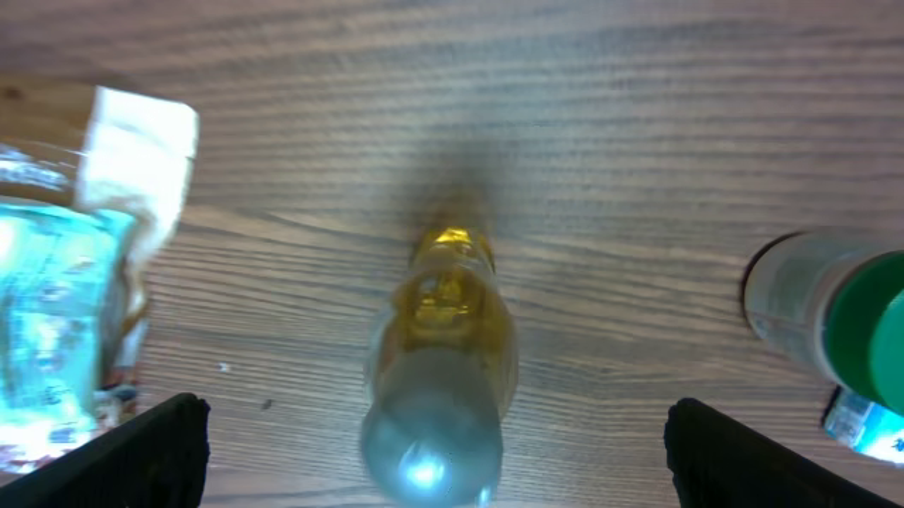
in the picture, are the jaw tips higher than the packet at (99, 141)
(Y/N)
N

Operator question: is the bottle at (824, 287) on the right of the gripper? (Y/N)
Y

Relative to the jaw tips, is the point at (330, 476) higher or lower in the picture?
Lower

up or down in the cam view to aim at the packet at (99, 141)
Up

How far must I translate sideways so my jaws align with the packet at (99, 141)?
17.4 cm left

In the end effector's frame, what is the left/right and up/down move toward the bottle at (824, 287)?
16.0 cm right / 2.3 cm down

